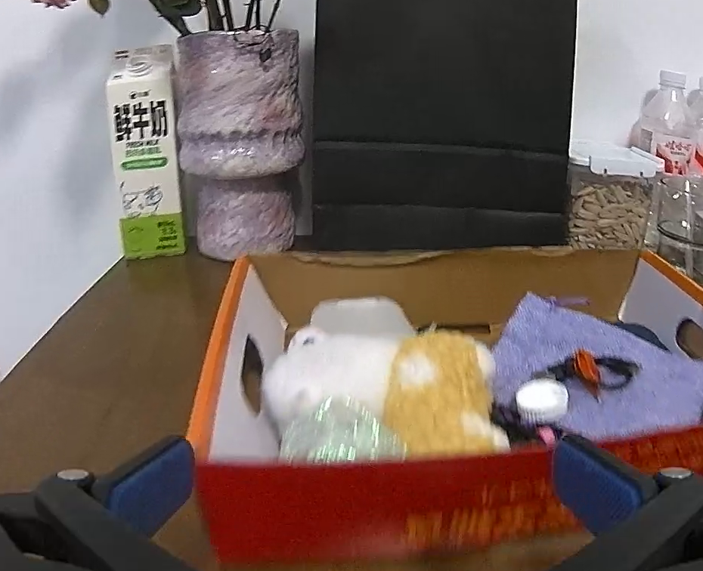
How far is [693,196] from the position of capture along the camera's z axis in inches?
21.61

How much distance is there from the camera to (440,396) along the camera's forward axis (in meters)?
0.266

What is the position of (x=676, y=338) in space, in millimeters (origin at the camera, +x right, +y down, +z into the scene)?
(247, 39, 378)

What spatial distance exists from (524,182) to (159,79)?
394 mm

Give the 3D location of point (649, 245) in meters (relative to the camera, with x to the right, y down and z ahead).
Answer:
(0.333, -0.046, 0.570)

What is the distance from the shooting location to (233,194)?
1.879 feet

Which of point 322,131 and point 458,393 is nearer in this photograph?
point 458,393

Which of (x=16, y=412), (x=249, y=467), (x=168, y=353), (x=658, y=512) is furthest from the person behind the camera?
(x=168, y=353)

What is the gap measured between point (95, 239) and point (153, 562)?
0.742 metres

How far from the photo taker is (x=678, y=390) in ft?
0.971

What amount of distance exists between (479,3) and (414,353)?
0.374 m

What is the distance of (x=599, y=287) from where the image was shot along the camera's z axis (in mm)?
446

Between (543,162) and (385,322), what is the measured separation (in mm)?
276

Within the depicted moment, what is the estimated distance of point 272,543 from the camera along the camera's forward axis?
23.3 centimetres

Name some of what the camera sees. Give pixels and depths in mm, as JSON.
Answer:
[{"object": "plush toy", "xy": [394, 391], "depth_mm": 276}, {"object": "purple cloth", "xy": [648, 402], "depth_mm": 292}, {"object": "red cardboard box", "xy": [379, 513], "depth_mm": 226}, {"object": "black paper bag", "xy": [444, 97], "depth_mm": 522}]

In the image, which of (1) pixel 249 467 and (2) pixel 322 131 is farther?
(2) pixel 322 131

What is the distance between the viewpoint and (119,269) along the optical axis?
593mm

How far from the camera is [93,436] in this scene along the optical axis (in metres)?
0.331
